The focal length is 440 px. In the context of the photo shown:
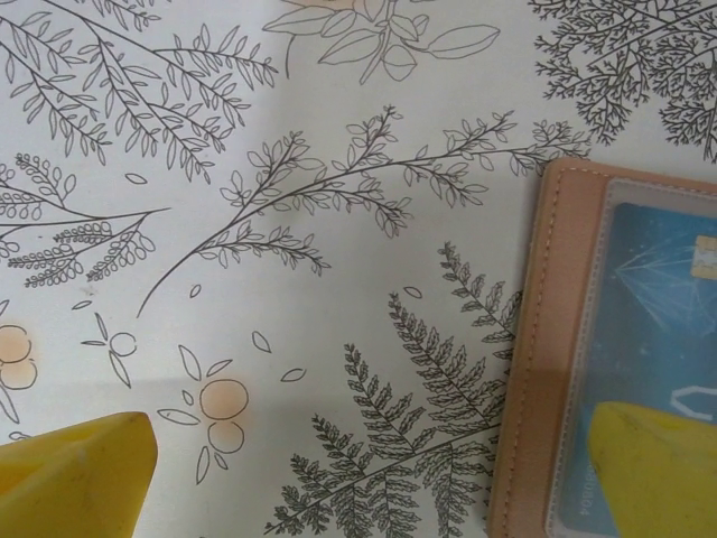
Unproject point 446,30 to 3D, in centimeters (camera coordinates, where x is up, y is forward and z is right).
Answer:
(6.6, 11.9, 2.3)

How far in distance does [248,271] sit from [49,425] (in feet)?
0.218

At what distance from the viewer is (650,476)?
0.075 meters

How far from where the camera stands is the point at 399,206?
4.66 inches

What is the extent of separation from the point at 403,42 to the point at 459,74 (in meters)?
0.018

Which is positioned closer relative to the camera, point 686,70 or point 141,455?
point 141,455

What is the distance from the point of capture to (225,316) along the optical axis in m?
0.116

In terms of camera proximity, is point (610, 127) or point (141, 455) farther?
point (610, 127)

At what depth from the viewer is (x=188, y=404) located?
116 millimetres

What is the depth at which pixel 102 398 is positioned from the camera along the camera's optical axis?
0.377ft

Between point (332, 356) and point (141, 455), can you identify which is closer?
point (141, 455)

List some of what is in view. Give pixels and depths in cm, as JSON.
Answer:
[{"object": "glossy blue credit card", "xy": [661, 280], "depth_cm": 11.2}]

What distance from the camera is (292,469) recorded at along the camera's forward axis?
11.7 cm

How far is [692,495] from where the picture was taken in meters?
0.066

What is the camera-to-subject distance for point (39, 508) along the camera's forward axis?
0.210 feet

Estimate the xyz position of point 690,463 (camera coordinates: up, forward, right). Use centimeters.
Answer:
(-3.0, 6.6, 5.0)

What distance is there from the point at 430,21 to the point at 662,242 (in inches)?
3.36

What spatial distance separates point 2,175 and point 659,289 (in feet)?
0.574
